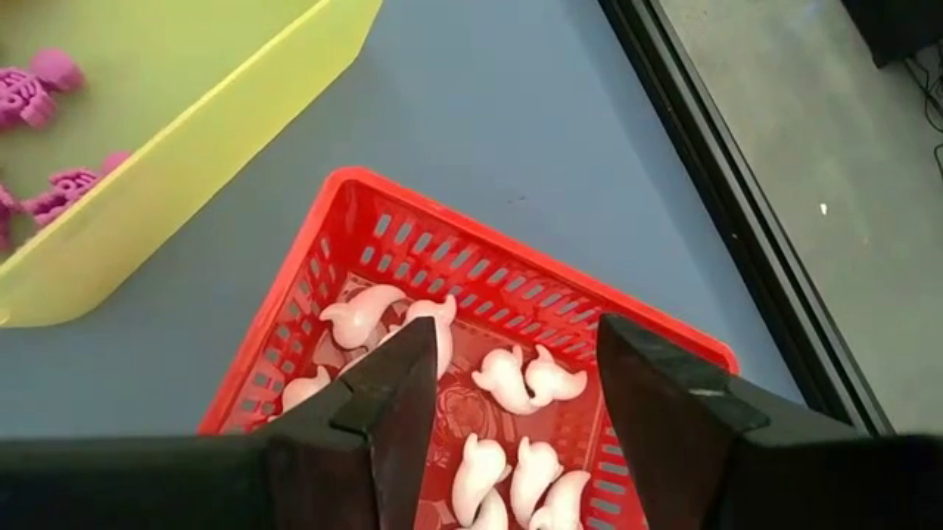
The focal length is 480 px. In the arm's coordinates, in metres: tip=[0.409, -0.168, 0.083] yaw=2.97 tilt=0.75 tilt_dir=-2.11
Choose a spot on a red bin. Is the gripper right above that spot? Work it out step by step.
Red bin: pixel (441, 252)
Spot straight below the gripper: (427, 381)
Gap right in the image ≈ -0.007 m (as if seen from straight overhead; perspective puts the point's pixel right of the landing spot)
Gap up in the image ≈ 0.038 m
Image right, in the arm's axes = (cos(yaw), sin(yaw)) = (cos(2.97), sin(2.97)) = (-0.985, 0.171)
Image up, in the arm's axes = (-sin(yaw), cos(yaw)) = (-0.171, -0.985)
Move = gap right × image right + gap up × image up = -0.007 × (-0.985, 0.171) + 0.038 × (-0.171, -0.985) = (0.000, -0.039) m
Target = tip + move = (0.409, -0.168) + (0.000, -0.039) = (0.409, -0.207) m
Length of the move = √(0.000² + (-0.039)²) = 0.039 m
Lined up (within 0.02 m)? 0.039 ≥ 0.02, so no
